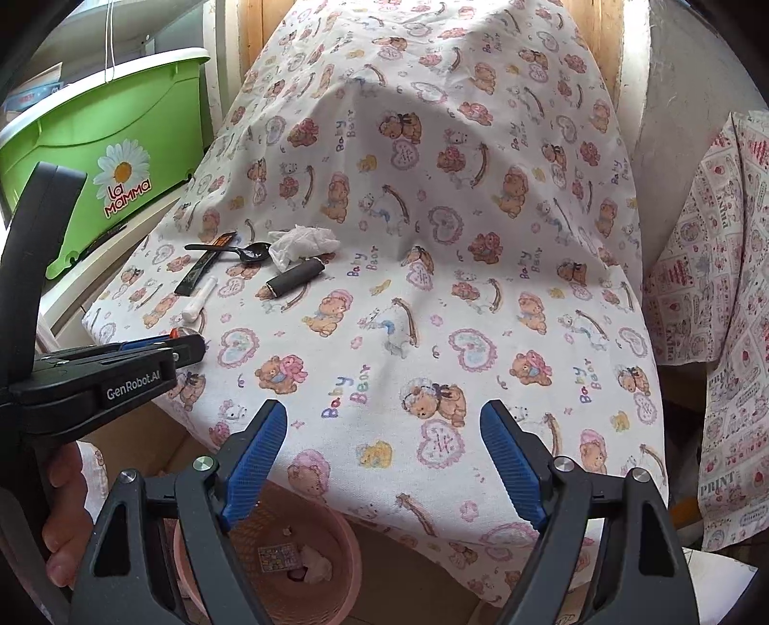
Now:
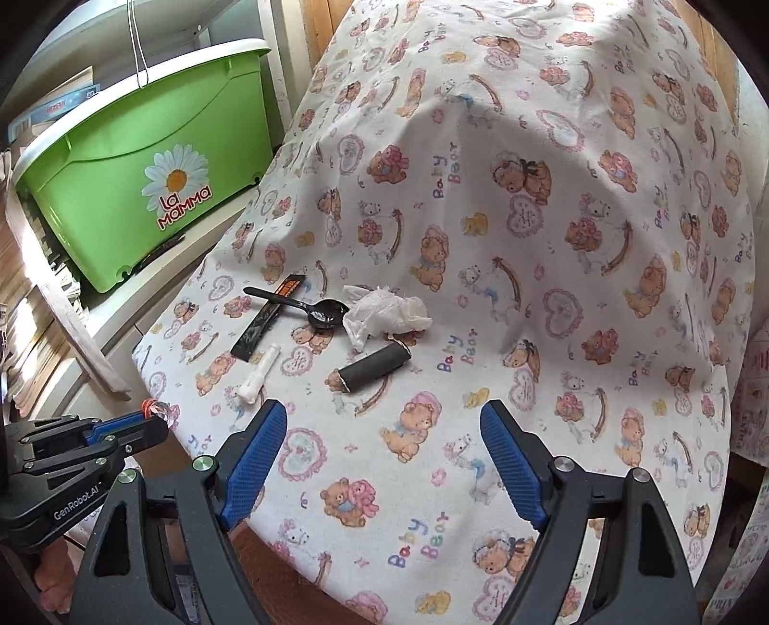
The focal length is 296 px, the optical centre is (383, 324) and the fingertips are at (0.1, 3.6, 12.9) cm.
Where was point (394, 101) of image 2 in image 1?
[310, 89]
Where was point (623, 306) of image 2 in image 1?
[496, 210]
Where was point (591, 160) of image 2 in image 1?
[451, 108]
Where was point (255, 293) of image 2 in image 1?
[195, 247]
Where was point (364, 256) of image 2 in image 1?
[284, 207]
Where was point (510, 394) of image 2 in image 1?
[407, 277]
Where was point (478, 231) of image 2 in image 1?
[370, 167]
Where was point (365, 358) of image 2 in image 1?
[288, 271]
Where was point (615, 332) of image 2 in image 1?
[496, 235]
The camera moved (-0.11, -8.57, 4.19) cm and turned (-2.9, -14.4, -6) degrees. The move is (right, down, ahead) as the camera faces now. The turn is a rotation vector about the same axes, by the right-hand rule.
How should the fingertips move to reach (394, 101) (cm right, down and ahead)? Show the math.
In image 1: (310, 89)
Lens distortion: too large to triangulate
Depth ≈ 18.5 cm
Right of the camera ≈ 0.9 cm
Down from the camera ≈ -17.6 cm
Offset = (right, down, depth) - fingertips = (0.9, -17.6, 18.5) - (0.1, 3.6, 12.9) = (0.8, -21.2, 5.6) cm
If I closed now, would that point be between the fingertips? no
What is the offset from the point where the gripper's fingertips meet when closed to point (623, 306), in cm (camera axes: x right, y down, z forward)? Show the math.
In image 1: (496, 210)
Lens distortion: too large to triangulate
Depth ≈ 15.4 cm
Right of the camera ≈ 16.5 cm
Down from the camera ≈ -1.3 cm
Offset = (right, down, depth) - fingertips = (16.5, -1.3, 15.4) - (0.1, 3.6, 12.9) = (16.4, -4.9, 2.5) cm
If I closed now, would that point be between the fingertips? no
